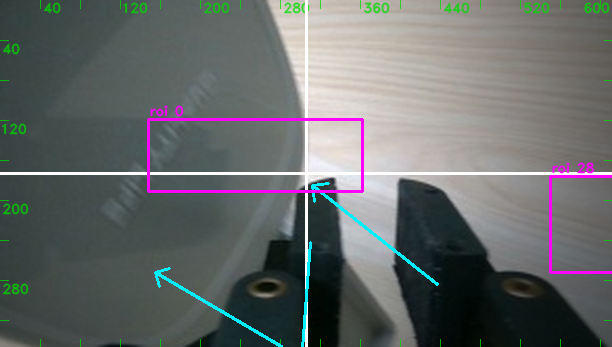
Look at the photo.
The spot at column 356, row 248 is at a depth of 21.7 cm.
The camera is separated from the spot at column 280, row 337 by 6.0 cm.
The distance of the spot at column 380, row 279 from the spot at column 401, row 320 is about 2.2 cm.
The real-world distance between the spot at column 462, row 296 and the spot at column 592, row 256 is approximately 13.6 cm.
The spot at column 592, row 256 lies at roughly 17.7 cm from the camera.
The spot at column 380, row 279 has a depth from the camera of 20.3 cm.
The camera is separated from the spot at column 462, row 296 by 7.5 cm.
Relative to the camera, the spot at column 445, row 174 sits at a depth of 22.4 cm.
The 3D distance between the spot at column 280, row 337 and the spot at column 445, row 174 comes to 18.1 cm.
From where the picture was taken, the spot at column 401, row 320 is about 18.9 cm away.
